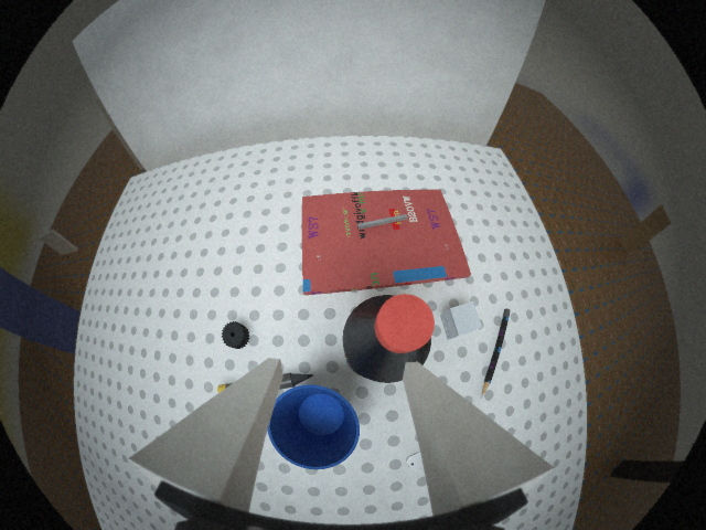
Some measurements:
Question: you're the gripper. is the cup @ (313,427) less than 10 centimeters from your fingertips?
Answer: nope

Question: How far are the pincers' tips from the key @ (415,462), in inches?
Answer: I'd put it at 9.8 inches.

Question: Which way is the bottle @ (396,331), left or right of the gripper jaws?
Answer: I'm going with right.

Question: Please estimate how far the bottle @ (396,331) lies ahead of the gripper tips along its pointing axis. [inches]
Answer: That'd be 0.7 inches.

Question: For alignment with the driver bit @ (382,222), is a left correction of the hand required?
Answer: nope

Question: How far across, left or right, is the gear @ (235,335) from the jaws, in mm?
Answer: I'd say 143 millimeters left.

